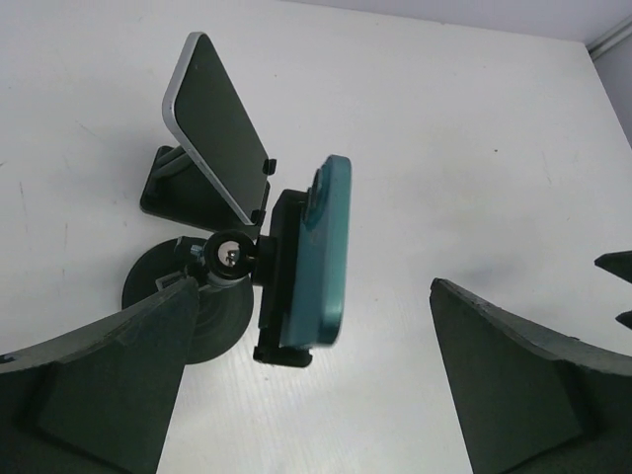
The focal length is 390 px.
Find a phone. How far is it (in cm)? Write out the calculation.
Position in the image: (314, 318)
Edge pixels: (307, 348), (341, 156)
Size in pixels = √((341 − 307)² + (348 − 156)²) = 195 px
Physical size ≈ 7.2 cm
Distance from the camera = focal length × physical size / size in pixels = 390 × 7.2 / 195 = 14.4 cm
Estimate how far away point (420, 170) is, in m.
0.51
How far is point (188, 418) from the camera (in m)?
0.32
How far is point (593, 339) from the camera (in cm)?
55.2
